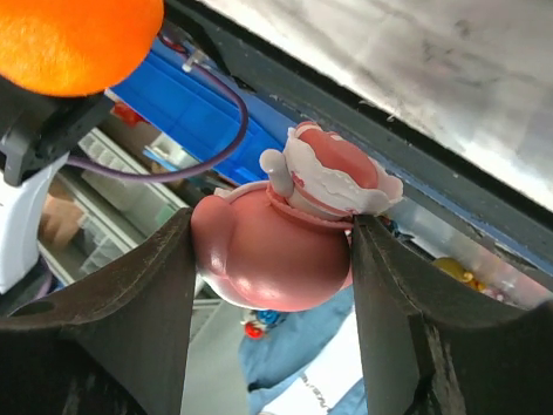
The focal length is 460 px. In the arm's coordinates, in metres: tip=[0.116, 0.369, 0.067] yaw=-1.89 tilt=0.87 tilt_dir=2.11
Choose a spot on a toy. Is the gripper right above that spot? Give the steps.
Toy: at (322, 176)
Going straight down, the gripper lands at: (377, 80)
Error right in the image ≈ 0.004 m
Error up in the image ≈ 0.020 m (measured in the arm's xy plane; from this camera angle, the point appears below the landing spot)
Image right, in the arm's axes = (cos(yaw), sin(yaw)) = (cos(-1.89), sin(-1.89)) = (-0.314, -0.949)
Image up, in the arm's axes = (-sin(yaw), cos(yaw)) = (0.949, -0.314)
Move = error right × image right + error up × image up = 0.004 × (-0.314, -0.949) + 0.020 × (0.949, -0.314) = (0.018, -0.010) m
Goal = tip + move = (0.116, 0.369) + (0.018, -0.010) = (0.134, 0.359) m
Length of the move = √(0.018² + (-0.010)²) = 0.021 m
Lined up (within 0.02 m)? 0.021 ≥ 0.02, so no
